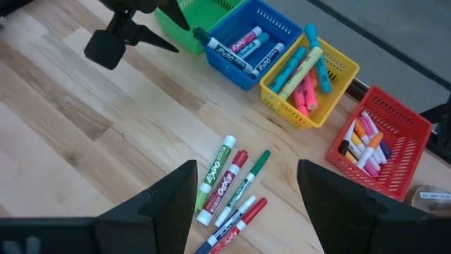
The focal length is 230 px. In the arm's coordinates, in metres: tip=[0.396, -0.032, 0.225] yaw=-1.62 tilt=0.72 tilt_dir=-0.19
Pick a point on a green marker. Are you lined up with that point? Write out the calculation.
Green marker: at (246, 183)
Spot straight below the gripper: (213, 197)
Error right in the picture ≈ 0.050 m
Error up in the picture ≈ 0.021 m
Picture right, in the arm's axes = (cos(yaw), sin(yaw)) = (cos(-1.62), sin(-1.62)) = (-0.049, -0.999)
Picture up, in the arm's axes = (-sin(yaw), cos(yaw)) = (0.999, -0.049)
Move = error right · picture right + error up · picture up = 0.050 · (-0.049, -0.999) + 0.021 · (0.999, -0.049) = (0.019, -0.051) m
New position = tip + move = (0.396, -0.032) + (0.019, -0.051) = (0.415, -0.083) m
Length of the move = √(0.019² + (-0.051)²) = 0.054 m
Lined up (within 0.02 m)? 0.054 ≥ 0.02, so no
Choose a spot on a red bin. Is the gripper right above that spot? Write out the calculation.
Red bin: at (404, 127)
Spot straight below the gripper: (213, 197)
Error right in the picture ≈ 0.326 m
Error up in the picture ≈ 0.118 m
Picture right, in the arm's axes = (cos(yaw), sin(yaw)) = (cos(-1.62), sin(-1.62)) = (-0.049, -0.999)
Picture up, in the arm's axes = (-sin(yaw), cos(yaw)) = (0.999, -0.049)
Move = error right · picture right + error up · picture up = 0.326 · (-0.049, -0.999) + 0.118 · (0.999, -0.049) = (0.102, -0.331) m
New position = tip + move = (0.396, -0.032) + (0.102, -0.331) = (0.498, -0.363) m
Length of the move = √(0.102² + (-0.331)²) = 0.346 m
Lined up (within 0.02 m)? 0.346 ≥ 0.02, so no
